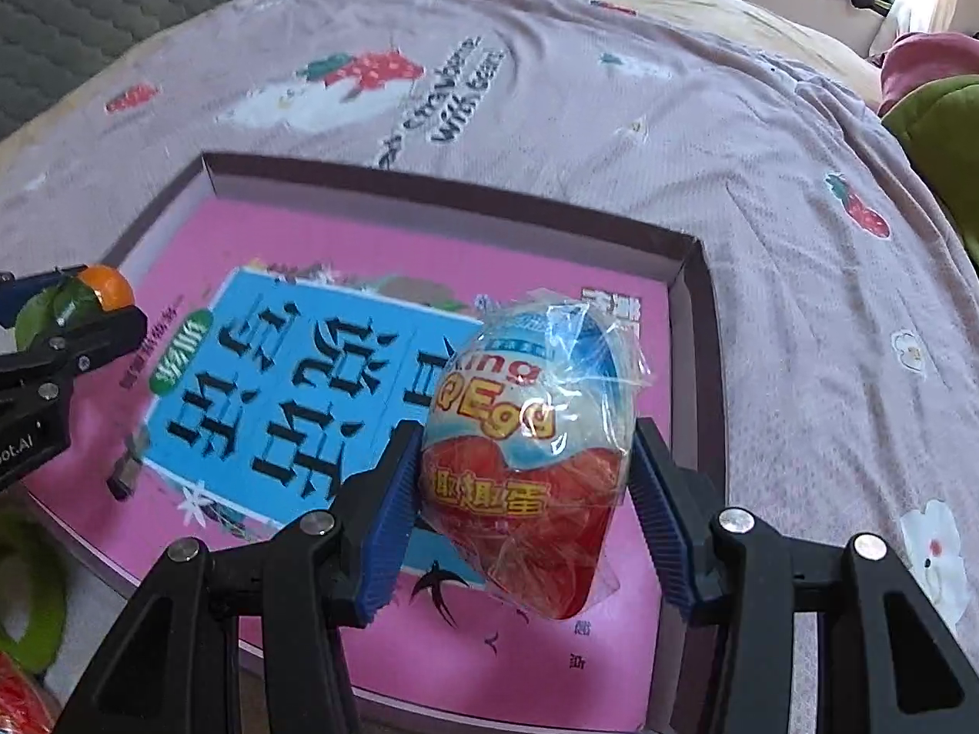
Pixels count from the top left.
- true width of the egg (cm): 4.4
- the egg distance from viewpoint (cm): 8.9
